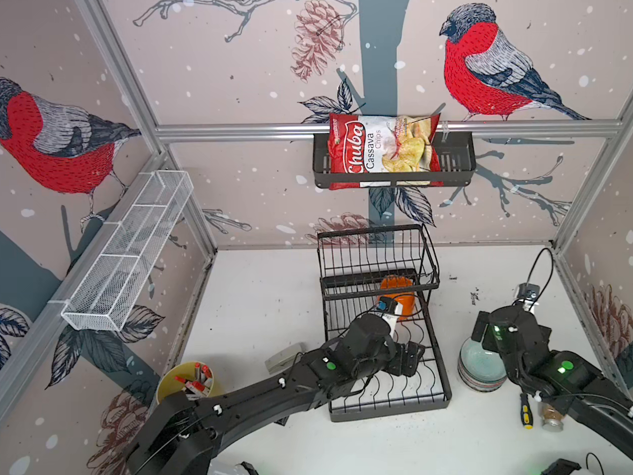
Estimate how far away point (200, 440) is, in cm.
42.0
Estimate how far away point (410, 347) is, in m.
0.714
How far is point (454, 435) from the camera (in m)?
0.848
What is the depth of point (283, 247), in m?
1.274
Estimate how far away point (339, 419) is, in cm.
84.9
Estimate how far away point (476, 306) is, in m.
1.077
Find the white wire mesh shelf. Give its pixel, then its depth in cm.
(154, 200), 91.0 cm
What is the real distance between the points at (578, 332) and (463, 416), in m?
0.437
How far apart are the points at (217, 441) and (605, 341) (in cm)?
105.5
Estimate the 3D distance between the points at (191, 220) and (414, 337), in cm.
78.4
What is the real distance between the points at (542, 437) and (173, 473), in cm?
76.9
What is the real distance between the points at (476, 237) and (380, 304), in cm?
68.9
